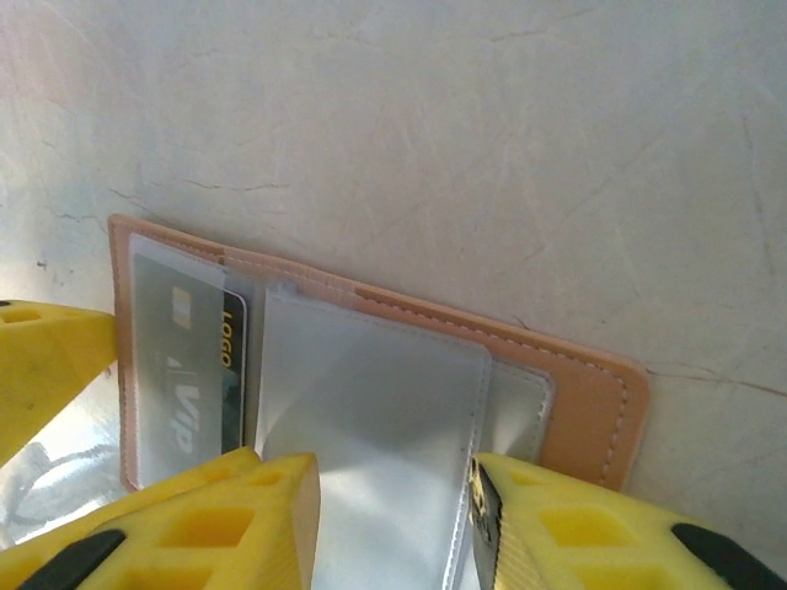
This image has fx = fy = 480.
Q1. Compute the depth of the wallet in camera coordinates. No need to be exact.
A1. That's 8 cm.

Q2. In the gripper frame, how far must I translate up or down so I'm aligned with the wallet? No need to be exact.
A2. About 2 cm up.

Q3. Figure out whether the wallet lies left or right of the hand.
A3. Right.

